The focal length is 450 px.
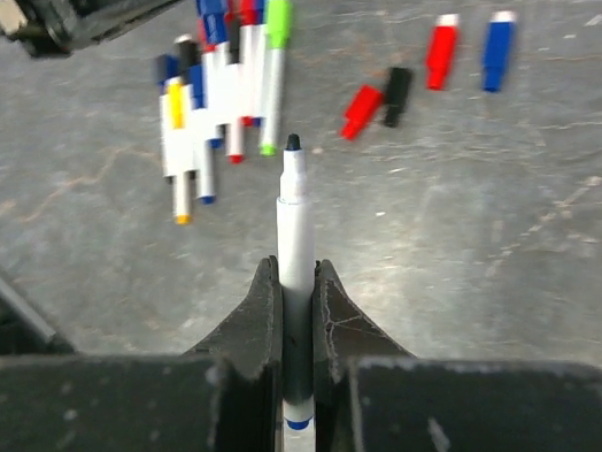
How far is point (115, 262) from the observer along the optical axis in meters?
0.376

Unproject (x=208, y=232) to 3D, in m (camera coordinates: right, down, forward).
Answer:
(-0.068, 0.005, 0.330)

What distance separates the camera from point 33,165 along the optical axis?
44.6 centimetres

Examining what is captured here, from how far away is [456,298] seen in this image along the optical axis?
24.3 centimetres

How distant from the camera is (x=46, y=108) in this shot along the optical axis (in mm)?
443

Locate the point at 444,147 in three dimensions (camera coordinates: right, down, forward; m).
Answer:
(0.081, -0.044, 0.253)

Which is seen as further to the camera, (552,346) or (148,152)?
(148,152)

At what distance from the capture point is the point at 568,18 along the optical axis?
22.7cm

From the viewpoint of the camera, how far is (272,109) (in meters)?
0.302

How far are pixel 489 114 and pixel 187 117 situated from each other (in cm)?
21.3

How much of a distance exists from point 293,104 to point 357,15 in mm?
69

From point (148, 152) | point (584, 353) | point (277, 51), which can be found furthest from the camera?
point (148, 152)

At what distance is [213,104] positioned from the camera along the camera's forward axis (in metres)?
0.328

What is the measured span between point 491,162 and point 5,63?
0.514 metres

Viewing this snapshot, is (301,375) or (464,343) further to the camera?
(464,343)

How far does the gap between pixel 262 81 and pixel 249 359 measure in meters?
0.267

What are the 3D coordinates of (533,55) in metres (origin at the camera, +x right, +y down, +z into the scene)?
(0.123, -0.090, 0.234)

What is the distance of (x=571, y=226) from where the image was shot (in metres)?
0.219

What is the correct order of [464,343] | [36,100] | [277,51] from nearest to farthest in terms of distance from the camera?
[464,343] < [277,51] < [36,100]

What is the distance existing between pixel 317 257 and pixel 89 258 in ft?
0.734

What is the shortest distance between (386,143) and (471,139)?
49mm

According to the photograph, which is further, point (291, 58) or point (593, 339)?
point (291, 58)

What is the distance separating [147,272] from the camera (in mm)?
357
